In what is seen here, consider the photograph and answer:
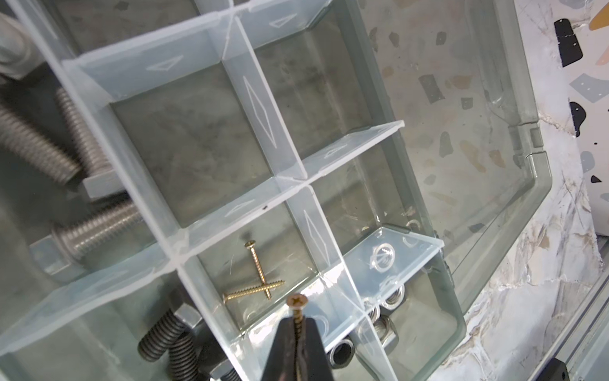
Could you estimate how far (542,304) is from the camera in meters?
0.319

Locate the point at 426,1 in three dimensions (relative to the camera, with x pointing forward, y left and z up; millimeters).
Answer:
(216, -101, 145)

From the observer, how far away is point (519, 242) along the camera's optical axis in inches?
11.50

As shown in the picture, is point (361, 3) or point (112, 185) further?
point (361, 3)

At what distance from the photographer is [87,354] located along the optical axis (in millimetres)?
140

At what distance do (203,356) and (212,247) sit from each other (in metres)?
0.056

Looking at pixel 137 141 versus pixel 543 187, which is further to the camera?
pixel 543 187

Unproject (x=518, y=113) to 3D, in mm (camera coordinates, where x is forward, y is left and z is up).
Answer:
(276, -223, 75)

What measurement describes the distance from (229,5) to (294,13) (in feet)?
0.143

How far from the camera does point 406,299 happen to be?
0.228 meters

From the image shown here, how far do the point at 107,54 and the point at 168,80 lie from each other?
54 mm

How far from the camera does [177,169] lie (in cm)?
15.1

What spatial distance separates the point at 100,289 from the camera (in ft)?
0.347

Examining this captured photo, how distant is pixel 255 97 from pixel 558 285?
42.0cm

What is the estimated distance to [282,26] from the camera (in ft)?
0.488

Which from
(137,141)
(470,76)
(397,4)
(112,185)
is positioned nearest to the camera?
(112,185)

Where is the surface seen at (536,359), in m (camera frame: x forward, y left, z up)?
(0.321, -0.277, -0.187)

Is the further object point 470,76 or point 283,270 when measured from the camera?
point 470,76

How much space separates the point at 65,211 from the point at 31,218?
0.043 ft

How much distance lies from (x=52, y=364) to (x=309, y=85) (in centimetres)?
20.3

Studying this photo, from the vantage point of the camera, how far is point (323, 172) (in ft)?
0.412

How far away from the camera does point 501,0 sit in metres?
0.245

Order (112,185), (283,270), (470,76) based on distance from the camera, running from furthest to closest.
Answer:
(470,76)
(283,270)
(112,185)
